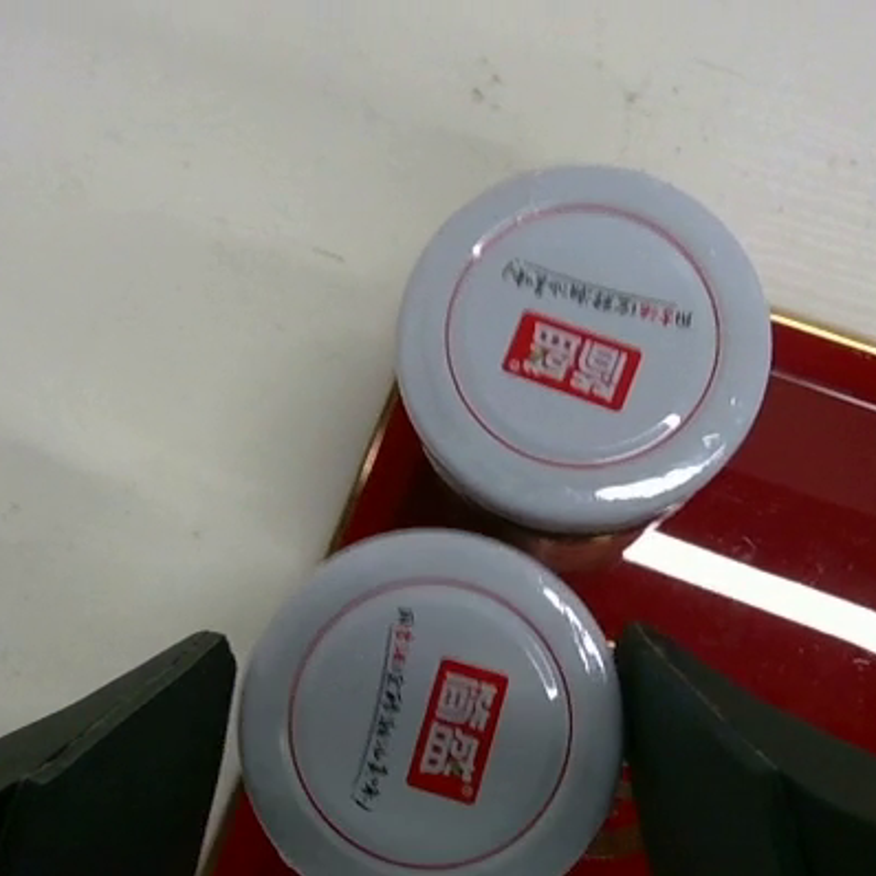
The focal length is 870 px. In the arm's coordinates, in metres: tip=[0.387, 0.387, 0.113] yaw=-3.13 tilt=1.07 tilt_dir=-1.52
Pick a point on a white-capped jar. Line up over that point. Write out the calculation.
White-capped jar: at (430, 731)
Going straight down, the gripper lands at: (421, 648)
Gap right in the picture ≈ 0.003 m
Gap up in the picture ≈ -0.013 m
Picture right, in the arm's axes = (cos(yaw), sin(yaw)) = (cos(-3.13), sin(-3.13)) = (-1.000, -0.012)
Picture up, in the arm's axes = (-sin(yaw), cos(yaw)) = (0.012, -1.000)
Move = gap right × picture right + gap up × picture up = 0.003 × (-1.000, -0.012) + (-0.013) × (0.012, -1.000) = (-0.003, 0.013) m
Target = tip + move = (0.387, 0.387) + (-0.003, 0.013) = (0.384, 0.400) m
Distance to move = √((-0.003)² + 0.013²) = 0.013 m
Already lined up (within 0.02 m)? 0.013 < 0.02, so yes
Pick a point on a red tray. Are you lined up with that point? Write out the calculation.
Red tray: at (859, 571)
Going straight down, the gripper lands at: (421, 648)
Gap right in the picture ≈ 0.107 m
Gap up in the picture ≈ 0.024 m
Picture right, in the arm's axes = (cos(yaw), sin(yaw)) = (cos(-3.13), sin(-3.13)) = (-1.000, -0.012)
Picture up, in the arm's axes = (-sin(yaw), cos(yaw)) = (0.012, -1.000)
Move = gap right × picture right + gap up × picture up = 0.107 × (-1.000, -0.012) + 0.024 × (0.012, -1.000) = (-0.107, -0.025) m
Target = tip + move = (0.387, 0.387) + (-0.107, -0.025) = (0.280, 0.362) m
Distance to move = √((-0.107)² + (-0.025)²) = 0.110 m
Lined up (within 0.02 m)? 0.110 ≥ 0.02, so no
